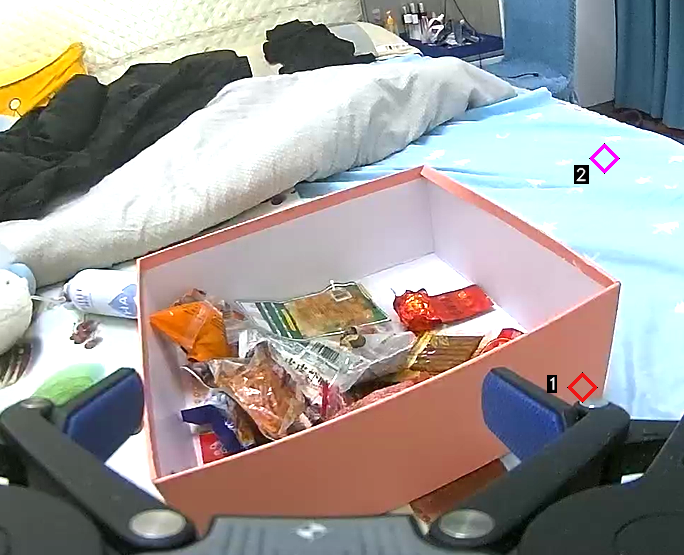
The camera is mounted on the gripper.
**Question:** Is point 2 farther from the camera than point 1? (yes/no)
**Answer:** yes

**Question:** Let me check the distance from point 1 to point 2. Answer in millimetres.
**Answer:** 548

